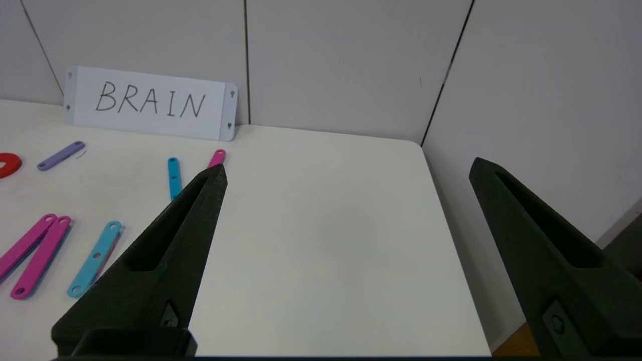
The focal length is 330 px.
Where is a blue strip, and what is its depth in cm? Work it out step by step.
Pixel: (86, 277)
Endpoints: (74, 297), (118, 222)
Size in pixels = sqrt((118 - 74)^2 + (297 - 222)^2) = 87 px
Actual size: about 11.5 cm
Depth = focal length * actual size / size in pixels = 330 * 11.5 / 87 = 43.6 cm
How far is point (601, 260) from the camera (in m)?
0.079
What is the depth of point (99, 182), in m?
0.549
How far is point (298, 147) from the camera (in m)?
0.681
